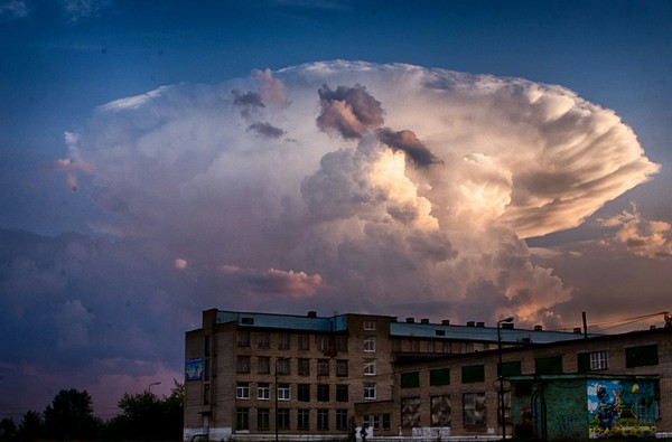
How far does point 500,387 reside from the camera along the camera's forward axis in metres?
79.5

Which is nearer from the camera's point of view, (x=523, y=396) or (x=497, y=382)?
(x=523, y=396)

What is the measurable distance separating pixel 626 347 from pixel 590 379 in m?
7.42

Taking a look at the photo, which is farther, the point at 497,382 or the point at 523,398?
the point at 497,382

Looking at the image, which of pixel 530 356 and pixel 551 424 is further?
pixel 530 356

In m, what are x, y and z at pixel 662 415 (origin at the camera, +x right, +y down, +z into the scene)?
(24.74, 14.77, 65.06)

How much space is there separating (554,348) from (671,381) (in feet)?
41.2

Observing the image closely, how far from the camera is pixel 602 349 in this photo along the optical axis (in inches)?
2795

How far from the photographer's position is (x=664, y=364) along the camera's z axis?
65250mm

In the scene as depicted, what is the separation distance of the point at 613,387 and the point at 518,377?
278 inches

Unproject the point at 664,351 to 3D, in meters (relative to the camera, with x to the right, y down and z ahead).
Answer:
(25.03, 9.98, 65.38)

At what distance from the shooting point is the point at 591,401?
6281 cm

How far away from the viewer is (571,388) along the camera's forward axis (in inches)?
2500

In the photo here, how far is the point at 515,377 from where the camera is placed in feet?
220

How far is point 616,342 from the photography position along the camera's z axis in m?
69.8

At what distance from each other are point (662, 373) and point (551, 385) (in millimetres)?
8804

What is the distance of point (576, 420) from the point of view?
2475 inches

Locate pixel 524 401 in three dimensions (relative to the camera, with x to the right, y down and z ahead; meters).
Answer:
(14.70, 14.04, 66.88)

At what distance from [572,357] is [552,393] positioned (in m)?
10.7

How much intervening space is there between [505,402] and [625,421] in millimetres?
15558

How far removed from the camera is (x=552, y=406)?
63.9 meters
